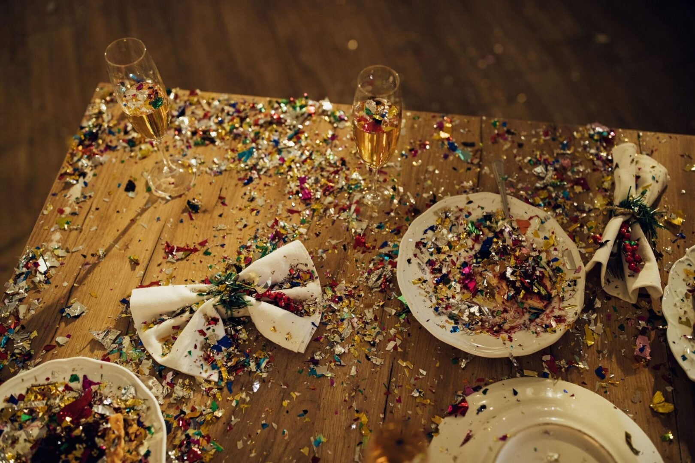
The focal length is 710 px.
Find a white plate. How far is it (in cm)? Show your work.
Position in the image: (484, 338)
Opposite edges: (400, 246), (575, 318)
Size in pixels = √((575 − 400)² + (318 − 246)²) = 189 px
Real size ≈ 21.4 cm
Depth = focal length × real size ÷ size in pixels = 710 × 21.4 ÷ 189 = 80.4 cm
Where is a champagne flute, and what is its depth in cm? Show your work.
Position in the image: (146, 109)
Opposite edges: (121, 39), (176, 196)
Size in pixels = √((176 − 121)² + (196 − 39)²) = 166 px
Real size ≈ 20.7 cm
Depth = focal length × real size ÷ size in pixels = 710 × 20.7 ÷ 166 = 88.5 cm
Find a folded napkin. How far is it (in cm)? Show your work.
Position in the image: (203, 313)
Opposite edges: (140, 337), (320, 287)
Size in pixels = √((320 − 140)² + (337 − 287)²) = 187 px
Real size ≈ 21.4 cm
Depth = focal length × real size ÷ size in pixels = 710 × 21.4 ÷ 187 = 81.3 cm
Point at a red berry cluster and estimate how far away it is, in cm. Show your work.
Position in the image: (281, 301)
Opposite edges: (255, 293), (303, 310)
Size in pixels = √((303 − 255)² + (310 − 293)²) = 51 px
Real size ≈ 5.8 cm
Depth = focal length × real size ÷ size in pixels = 710 × 5.8 ÷ 51 = 80.7 cm
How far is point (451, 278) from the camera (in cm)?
82.8
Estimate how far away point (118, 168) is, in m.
0.98
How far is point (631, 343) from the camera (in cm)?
80.2
